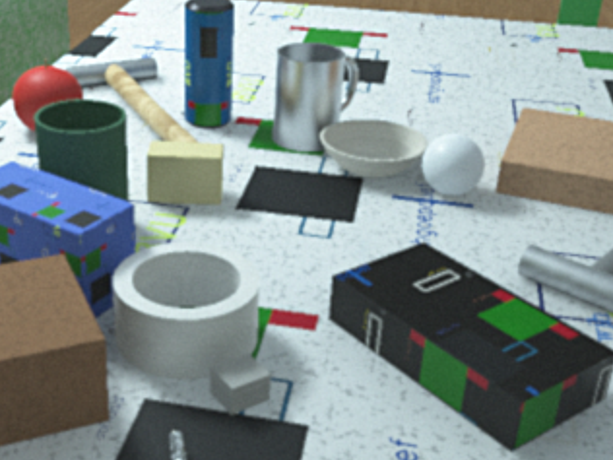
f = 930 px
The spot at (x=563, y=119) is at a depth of 98.7 centimeters.
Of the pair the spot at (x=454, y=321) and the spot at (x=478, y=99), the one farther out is the spot at (x=478, y=99).
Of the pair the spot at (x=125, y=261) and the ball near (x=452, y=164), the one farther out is the ball near (x=452, y=164).
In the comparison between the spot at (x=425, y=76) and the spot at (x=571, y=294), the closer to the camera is the spot at (x=571, y=294).
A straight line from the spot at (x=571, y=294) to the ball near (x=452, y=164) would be 17.7 centimeters long.
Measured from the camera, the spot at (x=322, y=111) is 94.4 centimeters away.
